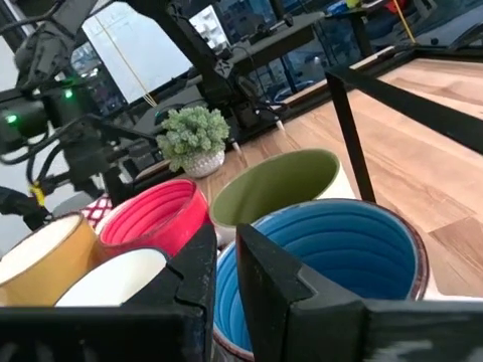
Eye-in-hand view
The separation between the fingertips and the blue mug measures 0.07 m.
The forward distance from the fingertips along the gripper's axis to the low wooden board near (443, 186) is 0.21 m.
To be in line with the low wooden board, the fingertips should slide 0.24 m right.
